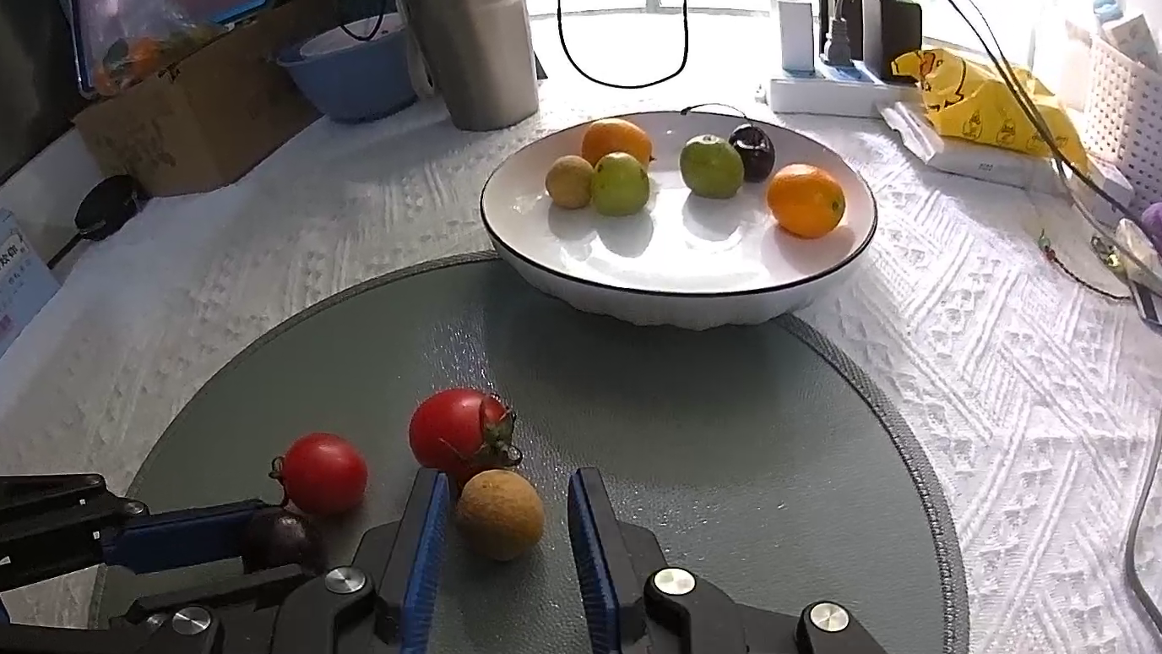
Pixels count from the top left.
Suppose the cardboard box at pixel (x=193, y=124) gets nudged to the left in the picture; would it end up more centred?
no
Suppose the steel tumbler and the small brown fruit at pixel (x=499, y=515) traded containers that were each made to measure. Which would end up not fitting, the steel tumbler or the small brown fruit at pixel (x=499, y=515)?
the steel tumbler
